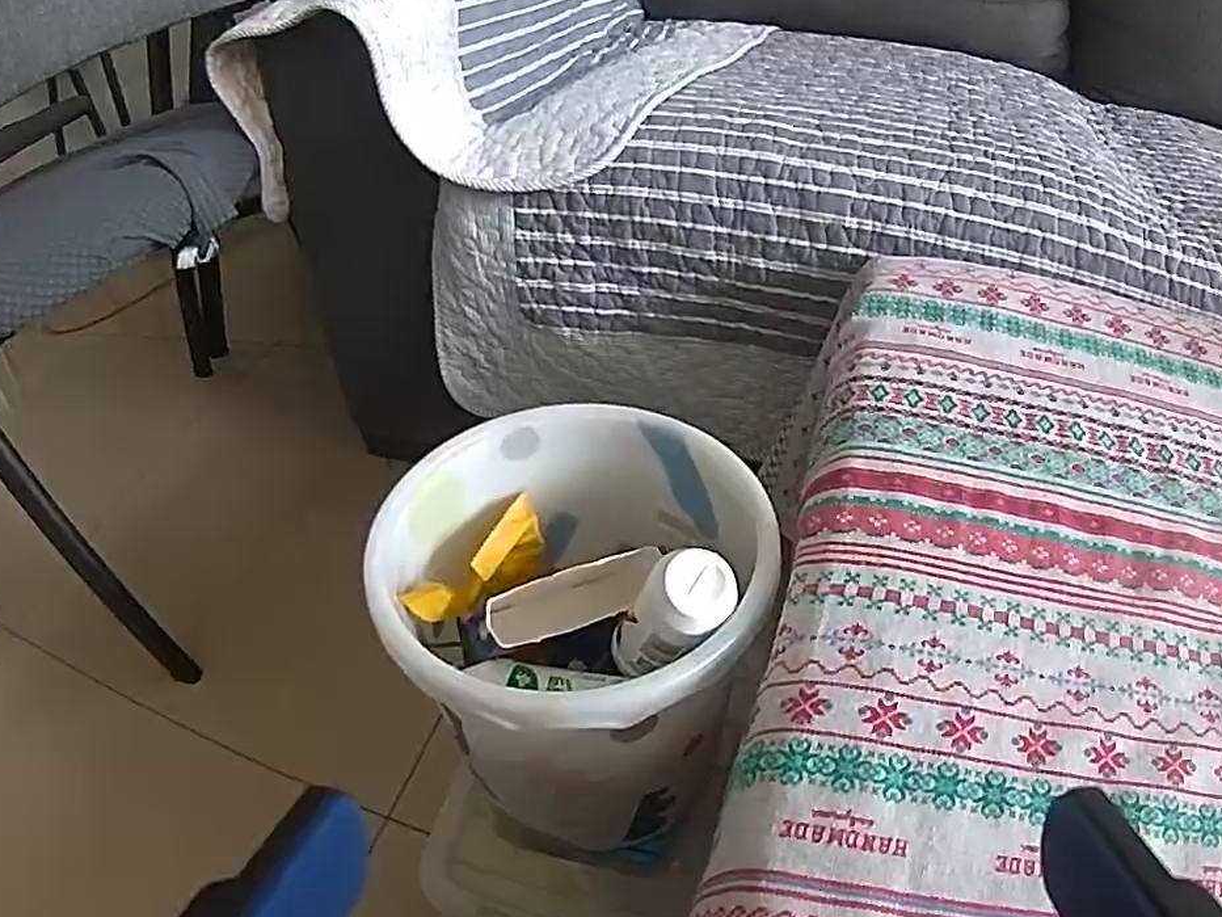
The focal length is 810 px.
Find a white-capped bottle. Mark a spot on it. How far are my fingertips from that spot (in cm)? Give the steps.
Where the fingertips would meet: pixel (701, 781), depth ≈ 13.1 cm
White-capped bottle: pixel (687, 593), depth ≈ 32.1 cm
Ahead = object depth - fingertip depth = 32.1 - 13.1 = 19.0 cm
Right of the fingertips ≈ -0.6 cm
Down from the fingertips ≈ -2.6 cm
Straight-line distance = √(ahead² + right² + down²) = √(19.0² + (-0.6)² + (-2.6)²) = 19.2 cm
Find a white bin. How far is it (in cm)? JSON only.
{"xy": [607, 765], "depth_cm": 35.6}
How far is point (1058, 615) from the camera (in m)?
0.306
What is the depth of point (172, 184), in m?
0.492
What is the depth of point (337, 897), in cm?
9.3
